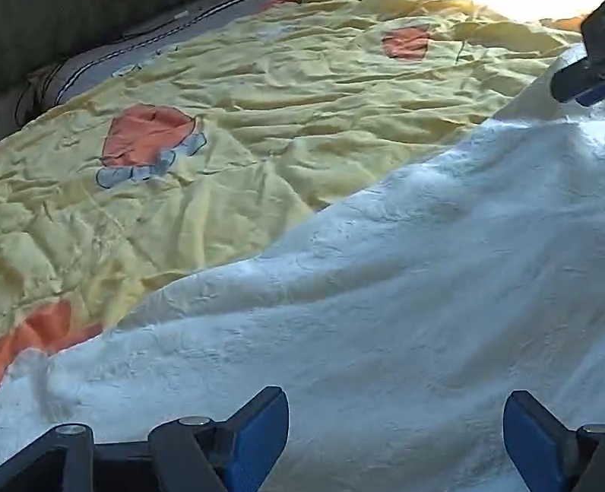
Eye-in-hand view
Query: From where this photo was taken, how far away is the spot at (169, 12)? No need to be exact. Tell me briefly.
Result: The spot at (169, 12) is at a depth of 139 centimetres.
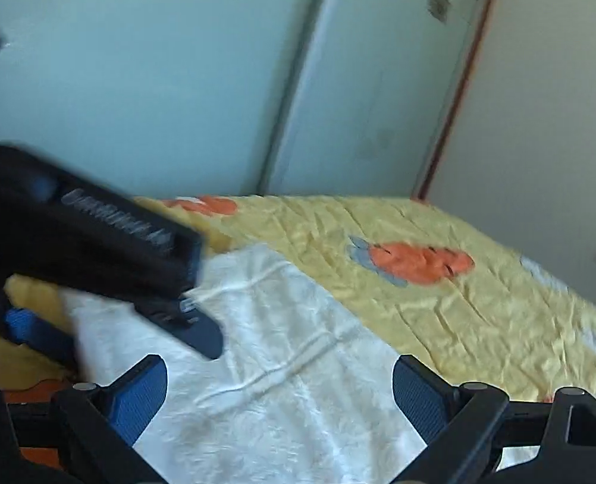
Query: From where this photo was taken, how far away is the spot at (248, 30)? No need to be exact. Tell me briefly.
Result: The spot at (248, 30) is at a depth of 85 centimetres.
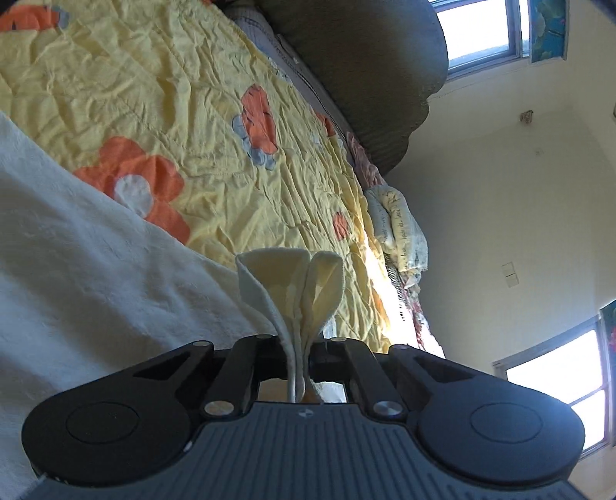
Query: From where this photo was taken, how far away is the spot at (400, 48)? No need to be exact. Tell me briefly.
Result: The spot at (400, 48) is at a depth of 115 centimetres.
